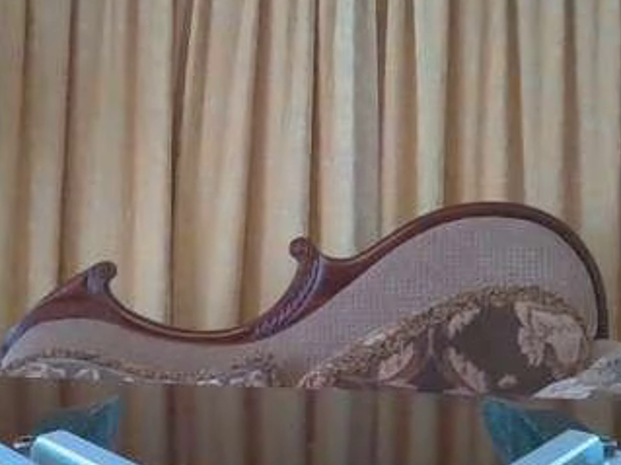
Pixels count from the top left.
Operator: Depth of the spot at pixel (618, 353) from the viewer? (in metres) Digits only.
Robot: 1.81
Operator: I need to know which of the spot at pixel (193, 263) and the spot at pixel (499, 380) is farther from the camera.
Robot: spot at pixel (193, 263)
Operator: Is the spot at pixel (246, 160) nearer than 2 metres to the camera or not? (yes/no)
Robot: no
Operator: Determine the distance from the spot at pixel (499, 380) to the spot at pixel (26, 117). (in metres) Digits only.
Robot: 1.87
